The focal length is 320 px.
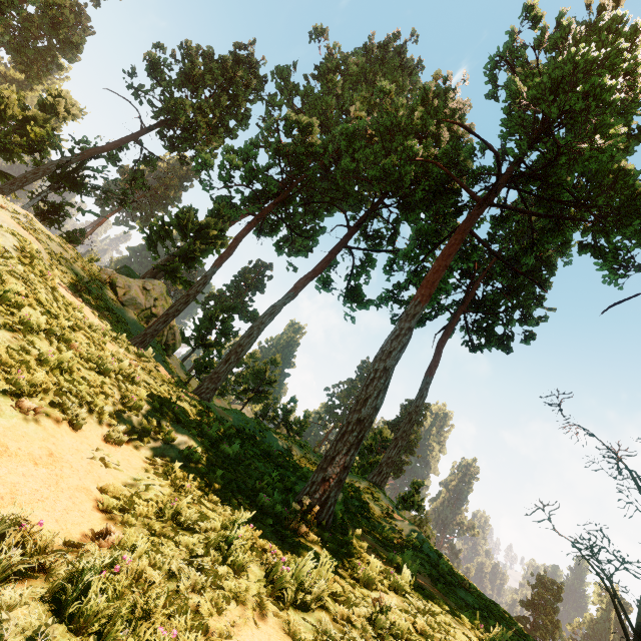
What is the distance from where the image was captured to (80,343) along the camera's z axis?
8.84 metres

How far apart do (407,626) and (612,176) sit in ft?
49.8

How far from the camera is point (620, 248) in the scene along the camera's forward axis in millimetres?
13648

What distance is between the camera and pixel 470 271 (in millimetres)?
25781

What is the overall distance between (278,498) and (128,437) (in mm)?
3745

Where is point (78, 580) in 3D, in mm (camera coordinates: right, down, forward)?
(-2058, 2211, 2727)

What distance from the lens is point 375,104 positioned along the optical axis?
40.7m

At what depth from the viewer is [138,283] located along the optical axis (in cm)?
2344

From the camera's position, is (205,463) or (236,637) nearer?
(236,637)

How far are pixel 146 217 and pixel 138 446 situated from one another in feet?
225

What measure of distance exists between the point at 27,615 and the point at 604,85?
16.7m

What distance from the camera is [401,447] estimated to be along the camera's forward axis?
61.8ft

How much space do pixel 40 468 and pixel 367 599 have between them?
17.9ft

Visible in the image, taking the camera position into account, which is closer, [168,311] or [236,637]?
[236,637]

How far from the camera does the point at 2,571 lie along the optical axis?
2.58 metres

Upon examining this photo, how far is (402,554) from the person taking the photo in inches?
398

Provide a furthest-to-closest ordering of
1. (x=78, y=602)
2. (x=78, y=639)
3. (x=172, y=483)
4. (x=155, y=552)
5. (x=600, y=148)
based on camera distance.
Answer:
(x=600, y=148) > (x=172, y=483) > (x=155, y=552) > (x=78, y=602) > (x=78, y=639)

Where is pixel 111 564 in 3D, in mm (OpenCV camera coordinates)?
(-2199, 2568, 3375)

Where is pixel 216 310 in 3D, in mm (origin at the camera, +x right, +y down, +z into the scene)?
(-10325, -948, 31922)

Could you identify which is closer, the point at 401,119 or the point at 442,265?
the point at 442,265

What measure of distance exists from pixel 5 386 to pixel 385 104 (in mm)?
23865

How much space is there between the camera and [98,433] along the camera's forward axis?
668 cm

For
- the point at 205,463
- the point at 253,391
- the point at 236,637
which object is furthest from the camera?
the point at 253,391
